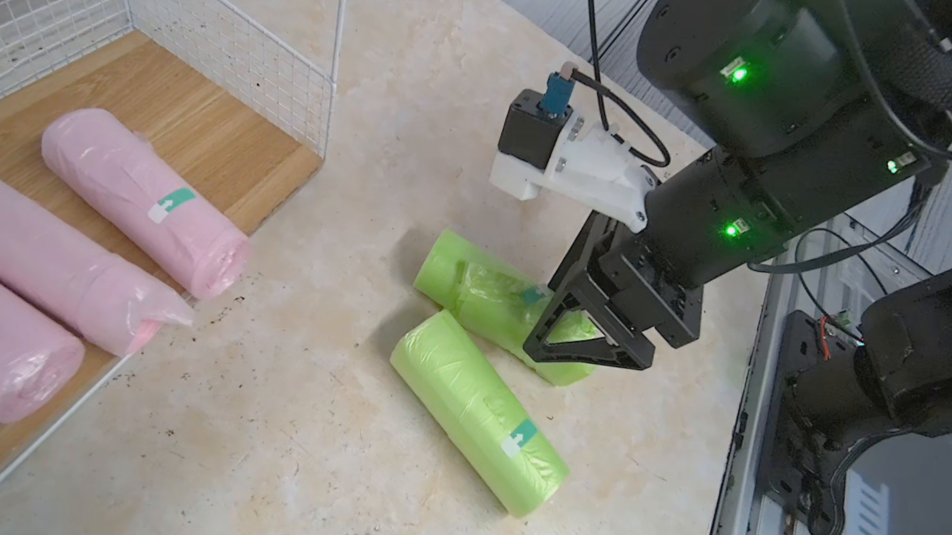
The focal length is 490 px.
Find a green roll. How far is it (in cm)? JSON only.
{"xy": [439, 360], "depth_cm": 31.2}
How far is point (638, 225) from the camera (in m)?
0.254
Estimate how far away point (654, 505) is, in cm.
35.6
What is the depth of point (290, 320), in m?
0.339
